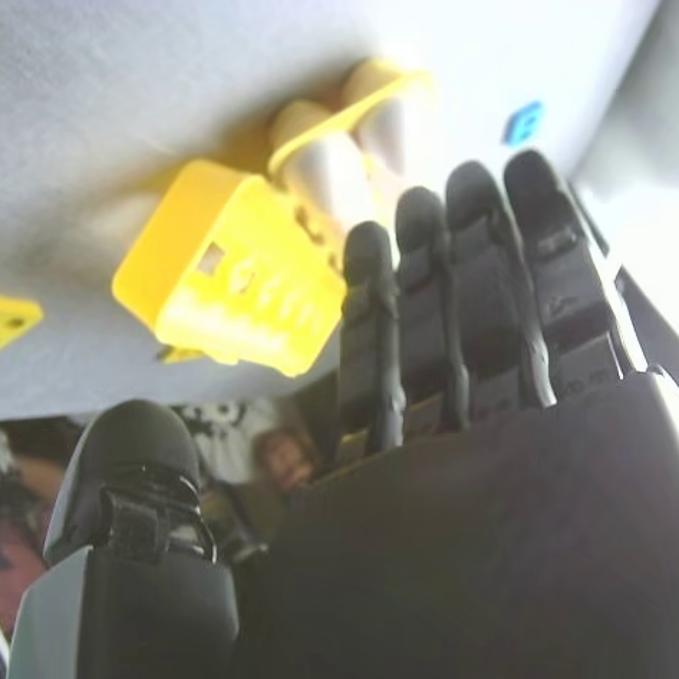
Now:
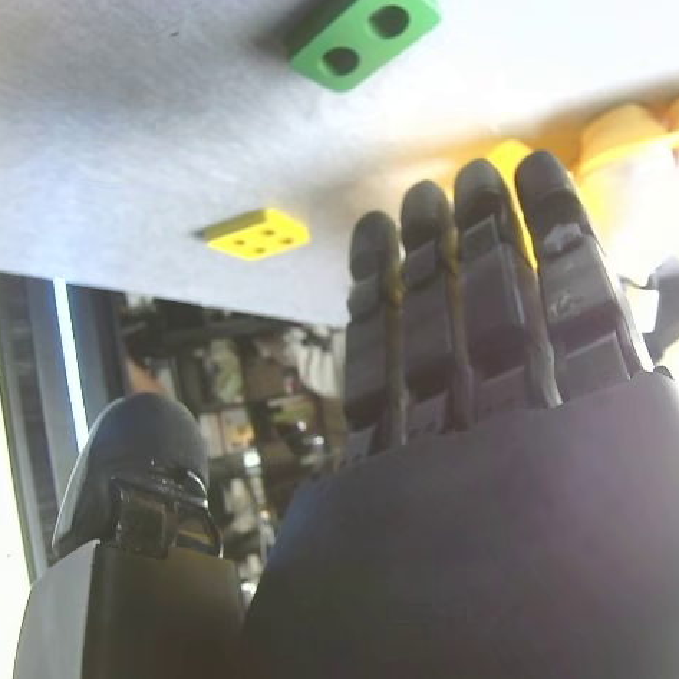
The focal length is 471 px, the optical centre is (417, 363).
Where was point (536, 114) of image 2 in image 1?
[202, 127]
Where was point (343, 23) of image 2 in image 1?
out of view
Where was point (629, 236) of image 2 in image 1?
[341, 215]
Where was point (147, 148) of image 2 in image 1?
out of view
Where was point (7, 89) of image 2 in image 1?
out of view
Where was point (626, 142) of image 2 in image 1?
[299, 131]
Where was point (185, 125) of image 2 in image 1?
out of view
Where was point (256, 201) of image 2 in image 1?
out of view
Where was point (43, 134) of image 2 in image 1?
out of view
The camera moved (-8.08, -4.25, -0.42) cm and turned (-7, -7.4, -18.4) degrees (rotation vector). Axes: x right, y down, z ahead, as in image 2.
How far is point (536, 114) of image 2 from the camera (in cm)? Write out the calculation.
Same point in image 1: (202, 127)
Lens distortion: small
Without the rotation = (202, 127) rotated by (7, 7.4, 18.4) degrees = (353, 12)
Disparity in x = 353 - 536 = -183 px
Pixels from centre = 353 - 417 = -64 px
Depth = (focal length · move right - pixels from centre · move ahead) / disparity = (471 · (-8.08) - (-64) · (-0.42)) / (-183) = (-3805.68 - 26.88) / (-183) = -3832.56 / (-183) = 20.9 cm
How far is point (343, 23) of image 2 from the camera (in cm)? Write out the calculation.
Same point in image 1: out of view, so can't triangulate
Depth by eye ≈ 12.9 cm
